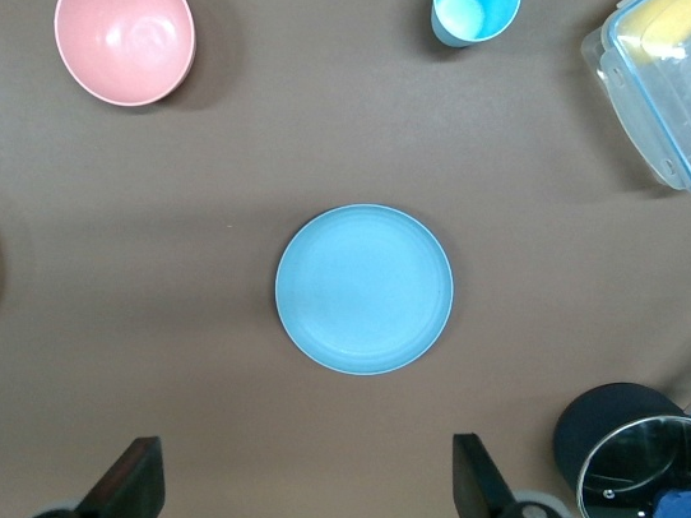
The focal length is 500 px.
[request] what's the real distance the surface at column 160, row 295 to the surface at column 270, row 343
Measure in centimeters. Roughly is fine.
[reply] 14
[request] Tell me the distance from the viewpoint to the surface at column 310, row 36. Measure in centimeters. Roughly is fine.
[reply] 52
[request] What distance separates the surface at column 147, row 119 from the camera? Measure in centimeters. Roughly is fine.
[reply] 55
[request] Give the depth of the surface at column 160, row 295 relative to the camera. Measure in centimeters. Roughly is fine.
[reply] 59
[request] How far from the camera would you say the surface at column 578, row 97 is? Measure in centimeters. Roughly is fine.
[reply] 53
[request] Check whether the distance from the camera to the surface at column 592, row 18 exceeds 100 centimeters.
[reply] no
[request] Range to the surface at column 270, row 343? Measure in centimeters. Roughly is fine.
[reply] 60
